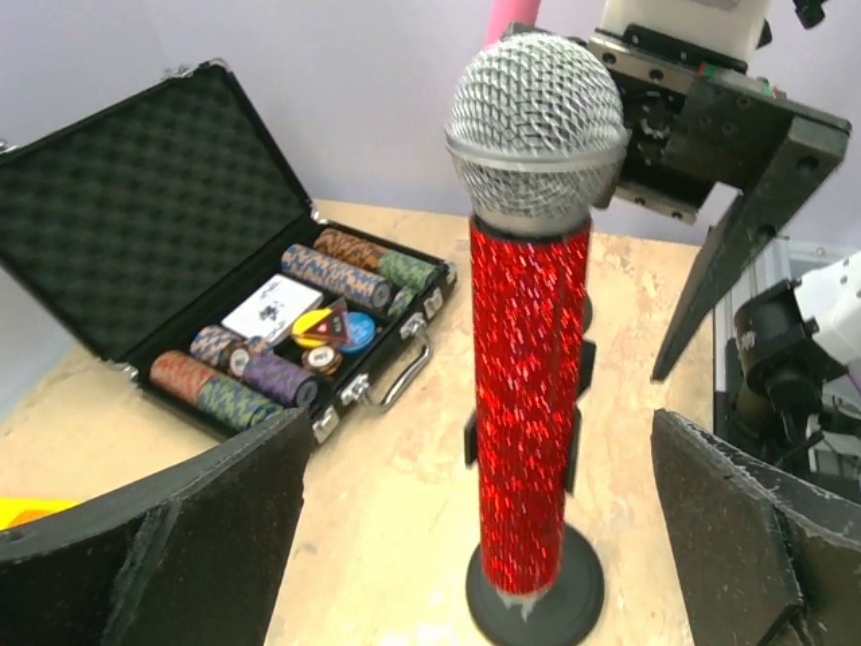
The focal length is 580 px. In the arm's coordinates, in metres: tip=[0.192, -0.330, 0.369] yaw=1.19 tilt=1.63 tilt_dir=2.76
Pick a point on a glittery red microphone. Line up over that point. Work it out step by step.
Glittery red microphone: pixel (537, 133)
Where the gripper would land: below the image
Error right in the image ~ 0.017 m
Error up in the image ~ 0.055 m
Image right, in the arm's axes = (cos(yaw), sin(yaw)) = (cos(1.19), sin(1.19)) = (0.372, 0.928)
Image up, in the arm's axes = (-sin(yaw), cos(yaw)) = (-0.928, 0.372)
Move = error right * image right + error up * image up = 0.017 * (0.372, 0.928) + 0.055 * (-0.928, 0.372) = (-0.045, 0.036) m
New position = tip + move = (0.192, -0.330) + (-0.045, 0.036) = (0.147, -0.294) m
Length of the move = sqrt((-0.045)**2 + 0.036**2) = 0.058 m
Lined up before the move (within 0.02 m)? 0.058 >= 0.02, so no
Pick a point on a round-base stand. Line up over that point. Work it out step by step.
Round-base stand: pixel (564, 615)
Where the gripper would land: below the image
Error right in the image ~ 0.036 m
Error up in the image ~ 0.067 m
Image right, in the arm's axes = (cos(yaw), sin(yaw)) = (cos(1.19), sin(1.19)) = (0.372, 0.928)
Image up, in the arm's axes = (-sin(yaw), cos(yaw)) = (-0.928, 0.372)
Move = error right * image right + error up * image up = 0.036 * (0.372, 0.928) + 0.067 * (-0.928, 0.372) = (-0.049, 0.058) m
New position = tip + move = (0.192, -0.330) + (-0.049, 0.058) = (0.143, -0.272) m
Length of the move = sqrt((-0.049)**2 + 0.058**2) = 0.076 m
Lined up before the move (within 0.02 m)? 0.076 >= 0.02, so no
